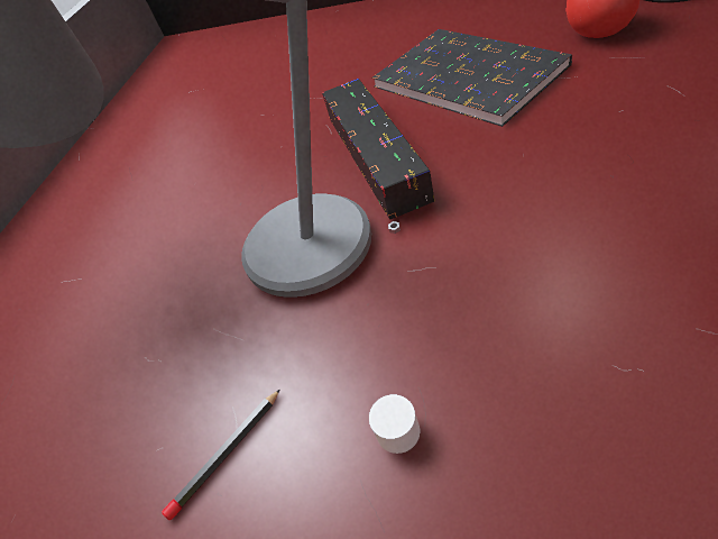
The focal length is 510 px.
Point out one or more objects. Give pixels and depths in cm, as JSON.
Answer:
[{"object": "box", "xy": [379, 149], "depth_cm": 47.9}, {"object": "cap", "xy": [394, 423], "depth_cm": 31.3}, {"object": "pencil", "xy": [218, 457], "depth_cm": 34.3}, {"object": "book", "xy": [473, 74], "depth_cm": 57.5}]

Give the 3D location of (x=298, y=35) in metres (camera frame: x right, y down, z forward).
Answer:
(-0.036, -0.142, 0.309)

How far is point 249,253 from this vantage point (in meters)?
0.455

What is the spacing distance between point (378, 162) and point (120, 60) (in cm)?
57.6

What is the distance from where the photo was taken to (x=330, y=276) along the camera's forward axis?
419mm

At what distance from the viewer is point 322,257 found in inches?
16.95

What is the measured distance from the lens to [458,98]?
1.808 feet

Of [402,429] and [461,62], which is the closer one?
[402,429]

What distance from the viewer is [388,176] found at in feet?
1.474

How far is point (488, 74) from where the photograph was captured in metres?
0.568

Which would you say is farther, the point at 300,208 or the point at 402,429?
the point at 300,208

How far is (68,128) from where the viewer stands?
1.221 feet

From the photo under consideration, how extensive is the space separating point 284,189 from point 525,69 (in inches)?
11.58

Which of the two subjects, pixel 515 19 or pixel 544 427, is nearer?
pixel 544 427

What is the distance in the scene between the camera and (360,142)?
19.47 inches

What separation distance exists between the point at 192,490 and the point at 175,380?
97mm

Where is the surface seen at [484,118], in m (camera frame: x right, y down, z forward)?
(0.131, -0.158, 0.535)

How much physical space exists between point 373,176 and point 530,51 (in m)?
0.272
